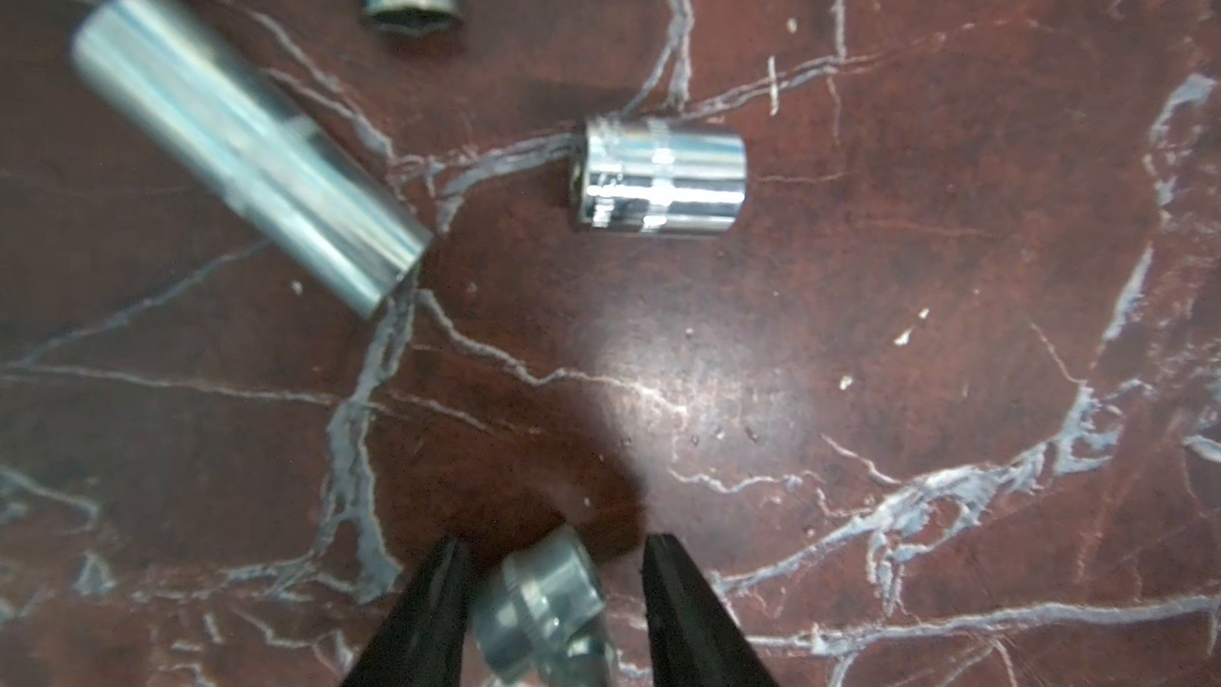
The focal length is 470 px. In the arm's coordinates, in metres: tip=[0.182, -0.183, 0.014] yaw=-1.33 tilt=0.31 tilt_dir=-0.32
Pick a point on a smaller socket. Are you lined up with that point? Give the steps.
Smaller socket: at (539, 599)
Spot straight below the gripper: (553, 553)
Offset right in the picture ≈ -0.004 m
Offset up in the picture ≈ -0.001 m
Picture right, in the arm's axes = (cos(yaw), sin(yaw)) = (cos(-1.33), sin(-1.33)) = (0.238, -0.971)
Picture up, in the arm's axes = (-sin(yaw), cos(yaw)) = (0.971, 0.238)
Move = offset right · picture right + offset up · picture up = -0.004 · (0.238, -0.971) + (-0.001) · (0.971, 0.238) = (-0.002, 0.004) m
New position = tip + move = (0.182, -0.183) + (-0.002, 0.004) = (0.180, -0.179) m
Length of the move = √((-0.002)² + 0.004²) = 0.004 m
Lined up (within 0.02 m)? 0.004 < 0.02, so yes
